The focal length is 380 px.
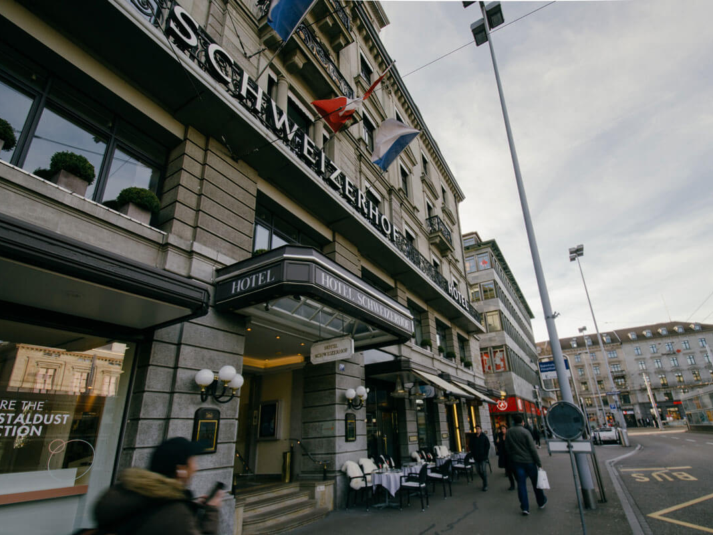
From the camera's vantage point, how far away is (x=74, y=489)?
566 centimetres

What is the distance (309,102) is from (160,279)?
10141mm

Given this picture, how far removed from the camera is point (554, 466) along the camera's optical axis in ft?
54.5

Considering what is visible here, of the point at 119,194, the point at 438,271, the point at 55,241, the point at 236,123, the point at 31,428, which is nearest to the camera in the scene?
the point at 55,241

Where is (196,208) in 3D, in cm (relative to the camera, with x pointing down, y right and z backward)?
(-124, -338, -797)

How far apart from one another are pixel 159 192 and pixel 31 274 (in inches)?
148

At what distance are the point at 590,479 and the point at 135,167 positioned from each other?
11.8 meters

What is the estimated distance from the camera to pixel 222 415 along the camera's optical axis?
7.30 meters

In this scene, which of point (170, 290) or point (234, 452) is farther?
point (234, 452)

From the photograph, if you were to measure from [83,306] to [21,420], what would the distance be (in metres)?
1.68

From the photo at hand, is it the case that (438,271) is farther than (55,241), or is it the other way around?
(438,271)

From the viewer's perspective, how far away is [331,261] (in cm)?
780

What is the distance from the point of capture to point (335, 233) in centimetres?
1289

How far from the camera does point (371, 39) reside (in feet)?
66.6

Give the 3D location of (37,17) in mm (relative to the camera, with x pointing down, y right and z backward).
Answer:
(-4156, -5303, -6260)

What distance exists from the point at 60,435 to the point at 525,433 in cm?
889

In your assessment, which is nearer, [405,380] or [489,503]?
[489,503]

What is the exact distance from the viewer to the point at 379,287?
1592 cm

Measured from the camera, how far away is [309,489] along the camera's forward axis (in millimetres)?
9623

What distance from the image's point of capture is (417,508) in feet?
30.8

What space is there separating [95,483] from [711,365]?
106527mm

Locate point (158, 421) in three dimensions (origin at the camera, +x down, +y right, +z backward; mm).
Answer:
(2621, -3371, -6400)

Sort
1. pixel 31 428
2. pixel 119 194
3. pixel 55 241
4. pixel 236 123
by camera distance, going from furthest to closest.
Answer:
pixel 236 123, pixel 119 194, pixel 31 428, pixel 55 241
